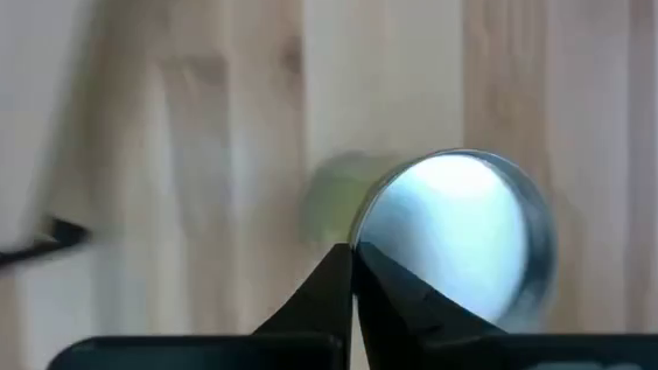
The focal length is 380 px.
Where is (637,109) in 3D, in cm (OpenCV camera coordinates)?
(17.0, -4.2, 21.3)

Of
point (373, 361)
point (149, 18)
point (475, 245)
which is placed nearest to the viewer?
point (373, 361)

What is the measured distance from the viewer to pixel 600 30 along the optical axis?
212 mm

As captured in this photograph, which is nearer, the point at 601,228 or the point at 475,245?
the point at 475,245

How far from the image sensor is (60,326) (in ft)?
0.709

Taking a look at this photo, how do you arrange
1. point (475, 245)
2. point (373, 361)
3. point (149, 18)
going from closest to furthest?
1. point (373, 361)
2. point (475, 245)
3. point (149, 18)

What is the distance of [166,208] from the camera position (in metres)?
0.214

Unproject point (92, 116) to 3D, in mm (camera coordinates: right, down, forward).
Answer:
(-136, -40, 212)

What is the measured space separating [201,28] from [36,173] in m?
0.112

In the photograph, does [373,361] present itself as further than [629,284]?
No

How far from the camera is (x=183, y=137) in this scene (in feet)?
0.698

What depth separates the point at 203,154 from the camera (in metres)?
0.213

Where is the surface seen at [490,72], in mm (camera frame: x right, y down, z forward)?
(89, -62, 212)

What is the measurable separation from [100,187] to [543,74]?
258 mm

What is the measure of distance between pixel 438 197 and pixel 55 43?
0.584ft

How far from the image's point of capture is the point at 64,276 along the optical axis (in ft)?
0.706

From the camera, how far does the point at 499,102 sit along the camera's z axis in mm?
213

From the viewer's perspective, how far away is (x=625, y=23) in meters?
0.212

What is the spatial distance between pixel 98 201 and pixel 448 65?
213mm

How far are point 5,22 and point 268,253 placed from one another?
0.166m

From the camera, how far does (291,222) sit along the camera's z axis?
0.703ft

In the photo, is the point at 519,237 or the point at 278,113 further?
the point at 278,113

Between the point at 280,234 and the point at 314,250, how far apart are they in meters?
0.021
